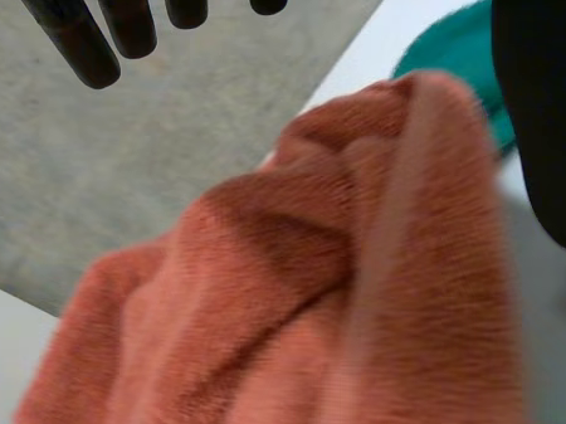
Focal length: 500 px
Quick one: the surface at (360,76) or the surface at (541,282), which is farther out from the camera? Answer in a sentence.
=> Given the surface at (541,282) and the surface at (360,76), the farther one from the lens is the surface at (360,76).
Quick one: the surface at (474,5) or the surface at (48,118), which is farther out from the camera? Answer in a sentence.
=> Given the surface at (48,118) and the surface at (474,5), the farther one from the lens is the surface at (48,118).
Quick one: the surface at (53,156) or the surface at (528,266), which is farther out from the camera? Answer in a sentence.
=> Given the surface at (528,266) and the surface at (53,156), the farther one from the lens is the surface at (53,156).
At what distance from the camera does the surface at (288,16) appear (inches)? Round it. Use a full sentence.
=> The camera's distance to the surface at (288,16) comes out to 19 inches.
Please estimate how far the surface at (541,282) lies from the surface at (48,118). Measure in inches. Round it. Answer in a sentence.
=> Measured in 3D, the distance from the surface at (541,282) to the surface at (48,118) is 17 inches.
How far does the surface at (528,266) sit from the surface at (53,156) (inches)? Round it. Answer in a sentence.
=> From the surface at (53,156) to the surface at (528,266) it is 17 inches.
